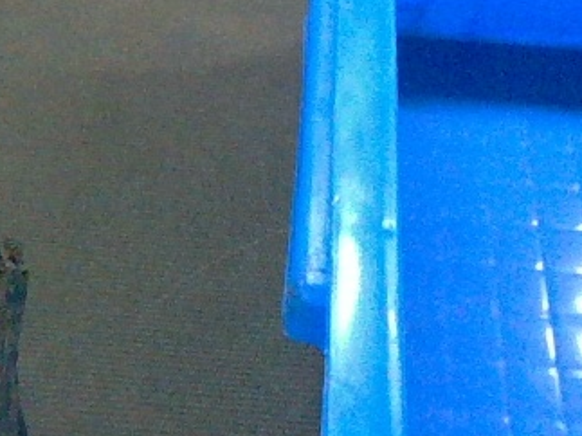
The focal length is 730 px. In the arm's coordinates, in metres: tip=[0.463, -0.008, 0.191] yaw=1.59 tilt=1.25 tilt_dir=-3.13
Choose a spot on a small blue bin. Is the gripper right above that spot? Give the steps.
Small blue bin: at (559, 26)
Going straight down, the gripper lands at: (306, 390)
Gap right in the image ≈ 0.148 m
Gap up in the image ≈ 0.228 m
Image right, in the arm's axes = (cos(yaw), sin(yaw)) = (cos(1.59), sin(1.59)) = (-0.019, 1.000)
Image up, in the arm's axes = (-sin(yaw), cos(yaw)) = (-1.000, -0.019)
Move = gap right × image right + gap up × image up = 0.148 × (-0.019, 1.000) + 0.228 × (-1.000, -0.019) = (-0.231, 0.144) m
Goal = tip + move = (0.463, -0.008) + (-0.231, 0.144) = (0.232, 0.136) m
Length of the move = √((-0.231)² + 0.144²) = 0.272 m
Lined up (within 0.02 m)? 0.272 ≥ 0.02, so no
